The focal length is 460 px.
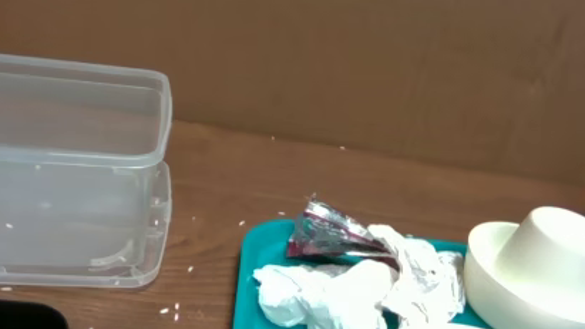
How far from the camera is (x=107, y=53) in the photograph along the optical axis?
573 millimetres

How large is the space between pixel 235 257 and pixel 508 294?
207 mm

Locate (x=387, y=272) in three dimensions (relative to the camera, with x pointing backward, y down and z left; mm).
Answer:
(-337, 79, -68)

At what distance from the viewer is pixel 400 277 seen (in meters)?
0.335

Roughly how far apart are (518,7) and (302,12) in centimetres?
24.9

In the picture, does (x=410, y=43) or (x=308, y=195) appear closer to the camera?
(x=308, y=195)

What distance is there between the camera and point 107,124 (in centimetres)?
43.1

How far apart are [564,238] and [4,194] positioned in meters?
0.378

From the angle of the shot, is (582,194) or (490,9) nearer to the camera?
(490,9)

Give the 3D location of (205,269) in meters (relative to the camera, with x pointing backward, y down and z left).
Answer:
(-0.359, 0.084, 0.069)

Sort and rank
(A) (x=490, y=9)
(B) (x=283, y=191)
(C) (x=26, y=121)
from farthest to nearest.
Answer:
1. (A) (x=490, y=9)
2. (B) (x=283, y=191)
3. (C) (x=26, y=121)

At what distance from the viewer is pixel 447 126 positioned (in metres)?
0.630

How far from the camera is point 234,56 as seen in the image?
1.900 feet

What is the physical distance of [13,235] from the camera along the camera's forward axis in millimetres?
296

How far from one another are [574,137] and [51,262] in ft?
2.122

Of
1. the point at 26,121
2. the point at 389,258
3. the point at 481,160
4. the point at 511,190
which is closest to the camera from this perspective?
the point at 389,258

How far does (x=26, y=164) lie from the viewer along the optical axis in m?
0.267

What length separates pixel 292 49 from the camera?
0.576 m

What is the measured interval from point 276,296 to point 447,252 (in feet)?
0.554

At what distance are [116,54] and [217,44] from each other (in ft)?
0.423

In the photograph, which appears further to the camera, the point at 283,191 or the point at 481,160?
the point at 481,160

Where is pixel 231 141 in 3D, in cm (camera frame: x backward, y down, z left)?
(-58.2, -2.8, 7.8)

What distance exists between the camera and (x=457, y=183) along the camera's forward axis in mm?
600
